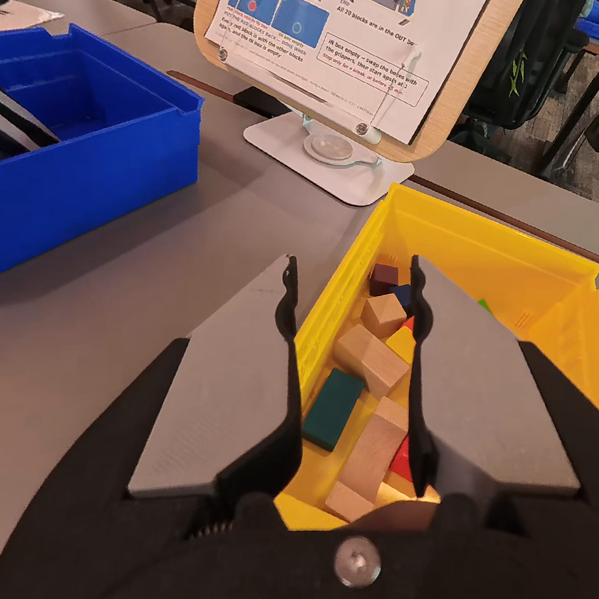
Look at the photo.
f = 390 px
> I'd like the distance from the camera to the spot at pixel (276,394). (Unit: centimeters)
8.0cm.
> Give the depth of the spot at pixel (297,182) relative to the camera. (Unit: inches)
20.6in.
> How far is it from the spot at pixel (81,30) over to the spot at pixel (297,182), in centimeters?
29.0cm.
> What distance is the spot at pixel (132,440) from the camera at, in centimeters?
7.5cm.
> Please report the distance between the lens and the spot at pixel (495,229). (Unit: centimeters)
34.5cm.
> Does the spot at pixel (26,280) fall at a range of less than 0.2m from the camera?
Nope.
